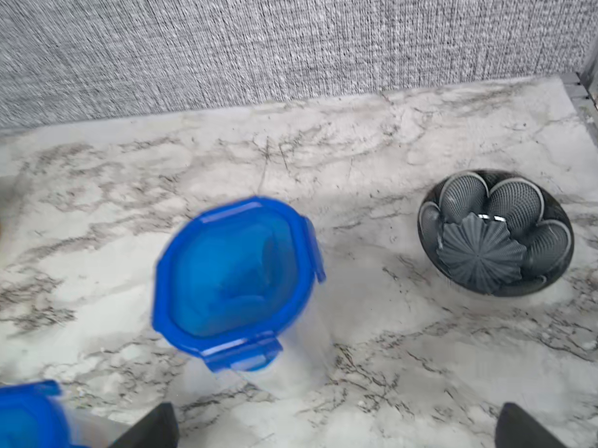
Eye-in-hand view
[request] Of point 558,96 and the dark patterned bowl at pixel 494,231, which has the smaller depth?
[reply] Should be the dark patterned bowl at pixel 494,231.
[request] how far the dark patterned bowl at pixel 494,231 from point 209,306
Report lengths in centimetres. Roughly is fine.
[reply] Roughly 25 cm.
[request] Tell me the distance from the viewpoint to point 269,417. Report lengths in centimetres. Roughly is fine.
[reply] The camera is 26 cm from point 269,417.
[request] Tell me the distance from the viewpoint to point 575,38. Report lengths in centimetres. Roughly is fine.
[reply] Maybe 36 cm.
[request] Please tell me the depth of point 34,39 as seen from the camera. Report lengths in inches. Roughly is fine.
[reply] Estimated at 22 in.
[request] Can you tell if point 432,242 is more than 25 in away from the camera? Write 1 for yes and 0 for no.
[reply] 0
